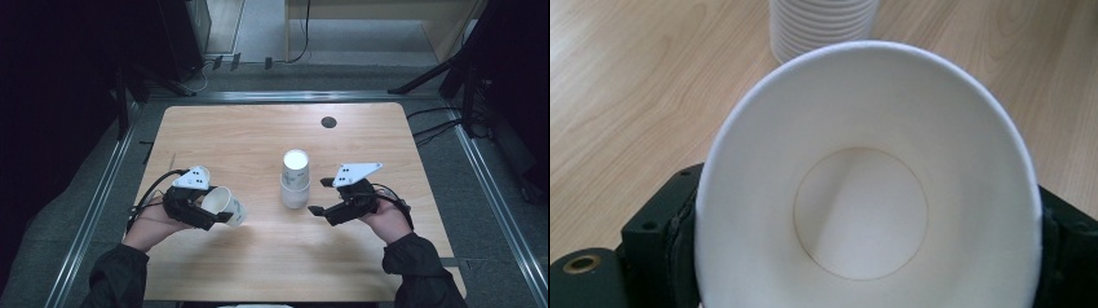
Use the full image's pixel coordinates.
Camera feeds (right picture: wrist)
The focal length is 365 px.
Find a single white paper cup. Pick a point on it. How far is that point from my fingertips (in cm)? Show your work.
Where the fingertips would meet: at (838, 187), depth ≈ 11.2 cm
Single white paper cup: at (862, 223), depth ≈ 12.5 cm
Ahead = object depth - fingertip depth = 12.5 - 11.2 = 1.3 cm
Right of the fingertips ≈ 0.9 cm
Down from the fingertips ≈ 1.3 cm
Distance = sqrt(ahead^2 + right^2 + down^2) = sqrt(1.3^2 + 0.9^2 + 1.3^2) = 2.0 cm
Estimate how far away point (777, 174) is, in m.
0.10
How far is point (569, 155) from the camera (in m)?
0.23
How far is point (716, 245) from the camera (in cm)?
8.1
